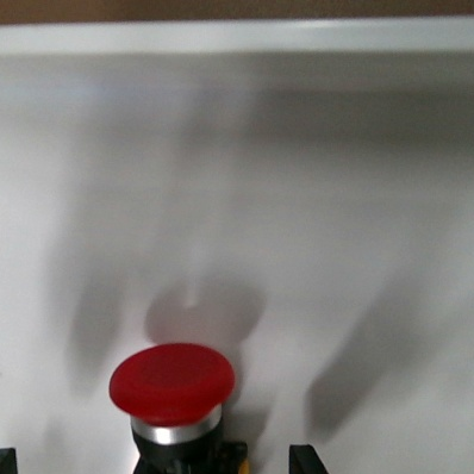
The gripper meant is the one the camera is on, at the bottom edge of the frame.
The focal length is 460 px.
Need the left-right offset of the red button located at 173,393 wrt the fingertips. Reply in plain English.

That's 0.8 cm right.

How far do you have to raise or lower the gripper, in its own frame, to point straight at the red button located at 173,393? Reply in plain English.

Roughly 3.3 cm up.

